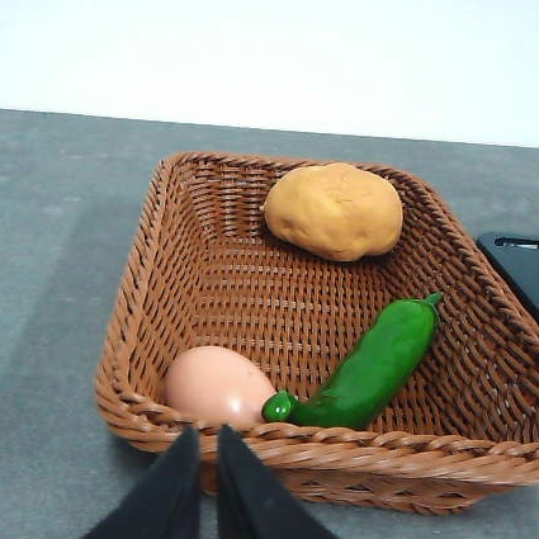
Which one, the green pepper at x=389, y=351 or the pale egg at x=214, y=386, is not the rightmost of the two?
A: the green pepper
B: the pale egg
B

Which side of the wicker basket at x=493, y=415 would you tap to send it toward the middle of the picture, right or left?
A: left
B: right
B

If a card slides sideways across the lens and the orange-yellow rounded fruit at x=335, y=209 is still visible after the pale egg at x=214, y=386 is hidden, which side did the card come from, left or right?
A: right
B: left
B

Scanning this photo from top to bottom, which do you reach first, the orange-yellow rounded fruit at x=335, y=209 or the pale egg at x=214, y=386?
A: the orange-yellow rounded fruit
B: the pale egg
A

If the screen darkens row by row starting at the bottom, which of the orange-yellow rounded fruit at x=335, y=209 or the pale egg at x=214, y=386 goes dark first?
A: the pale egg
B: the orange-yellow rounded fruit
A

